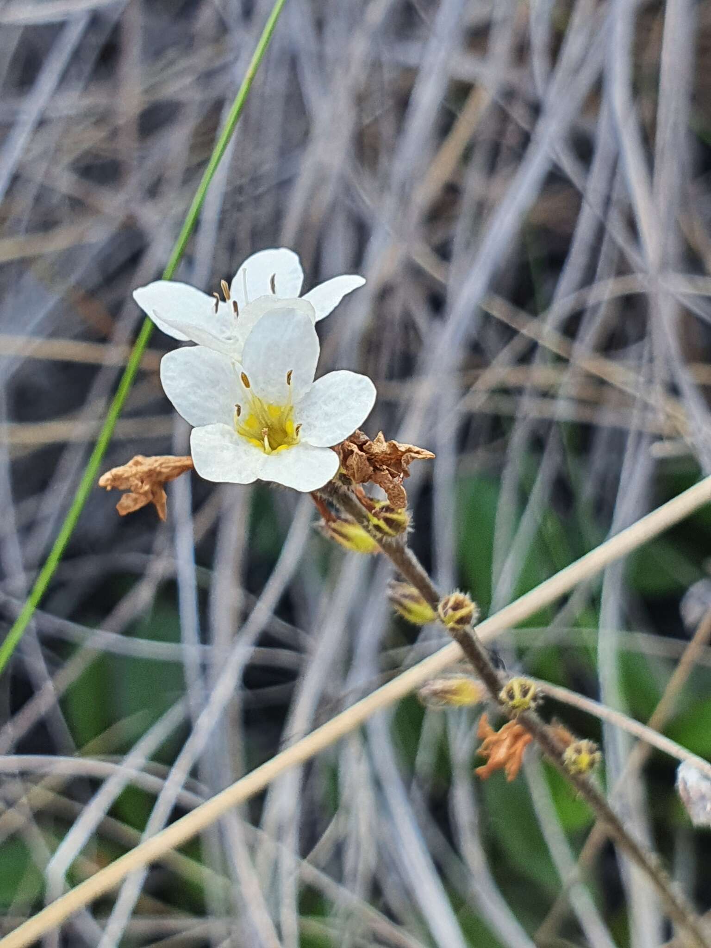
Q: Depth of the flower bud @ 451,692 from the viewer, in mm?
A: Close to 75 mm.
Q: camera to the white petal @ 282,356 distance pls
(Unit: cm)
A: About 7.0 cm from the camera.
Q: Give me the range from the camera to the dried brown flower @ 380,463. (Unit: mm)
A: I'd estimate 70 mm.
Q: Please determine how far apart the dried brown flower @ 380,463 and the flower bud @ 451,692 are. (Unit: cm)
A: Just about 1.5 cm.
